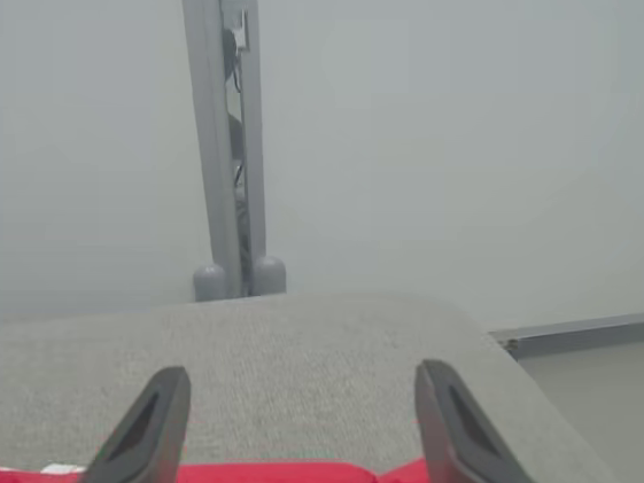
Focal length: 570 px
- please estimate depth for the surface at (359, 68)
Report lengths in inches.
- Around 20 inches.
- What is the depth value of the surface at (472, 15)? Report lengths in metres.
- Depth: 0.49 metres.
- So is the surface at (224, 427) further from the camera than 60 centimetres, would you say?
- no
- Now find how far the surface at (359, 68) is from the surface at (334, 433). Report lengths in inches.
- Best guess: 13 inches.
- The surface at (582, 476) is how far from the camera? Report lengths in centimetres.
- Somewhere near 28 centimetres.
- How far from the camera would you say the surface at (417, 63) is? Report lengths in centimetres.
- About 51 centimetres from the camera.
